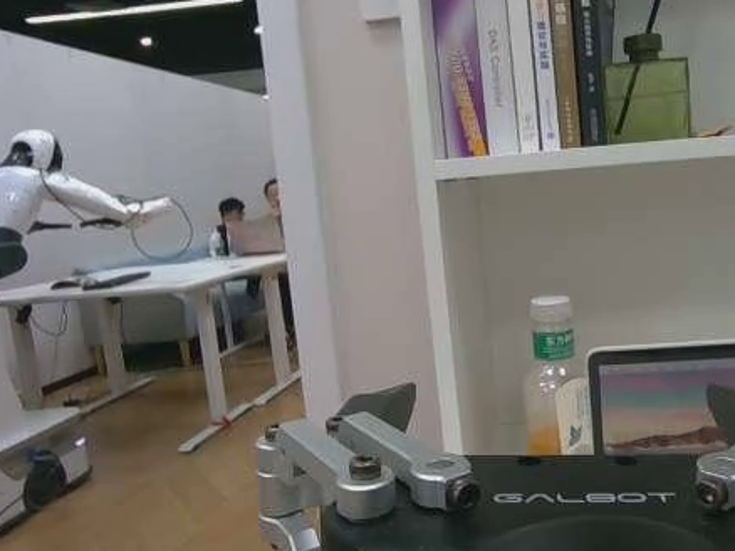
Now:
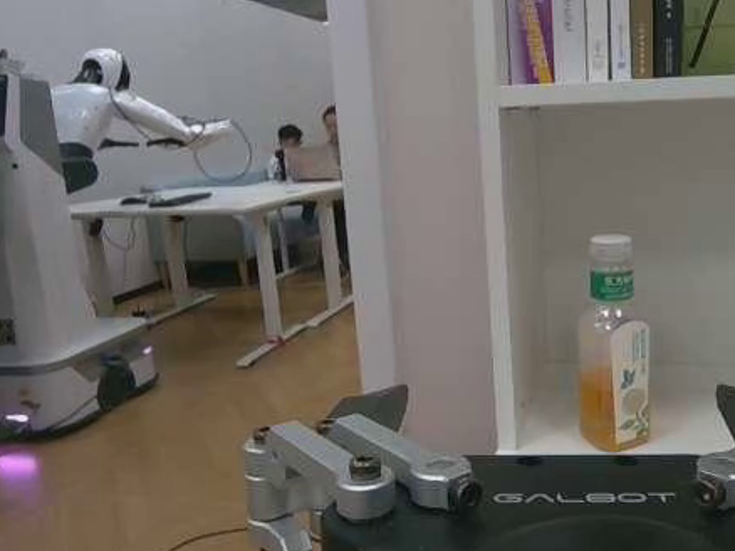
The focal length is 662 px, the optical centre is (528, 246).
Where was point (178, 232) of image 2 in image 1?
[114, 315]
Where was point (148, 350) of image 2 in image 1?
[81, 441]
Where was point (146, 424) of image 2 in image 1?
[79, 522]
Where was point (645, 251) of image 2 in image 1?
[583, 309]
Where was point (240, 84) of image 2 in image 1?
[179, 160]
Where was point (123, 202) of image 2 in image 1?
[54, 286]
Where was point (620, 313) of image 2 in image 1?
[563, 371]
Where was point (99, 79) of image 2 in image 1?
[30, 161]
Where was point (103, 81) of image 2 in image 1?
[33, 163]
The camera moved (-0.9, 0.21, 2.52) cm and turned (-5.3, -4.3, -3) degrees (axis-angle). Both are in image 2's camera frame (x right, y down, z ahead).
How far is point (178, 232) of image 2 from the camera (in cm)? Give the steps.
In image 1: (114, 315)
Lens distortion: small
Corrected for the turn = (114, 315) rotated by (5.3, 4.3, 3) degrees = (180, 232)
Shift in x = 180 - 178 = 2 px, too small to triangulate
Estimated depth: about 384.9 cm
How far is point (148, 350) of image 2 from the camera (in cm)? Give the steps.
In image 1: (81, 441)
Lens distortion: small
Corrected for the turn = (81, 441) rotated by (5.3, 4.3, 3) degrees = (151, 348)
Shift in x = 151 - 148 = 3 px, too small to triangulate
Estimated depth: about 281.3 cm
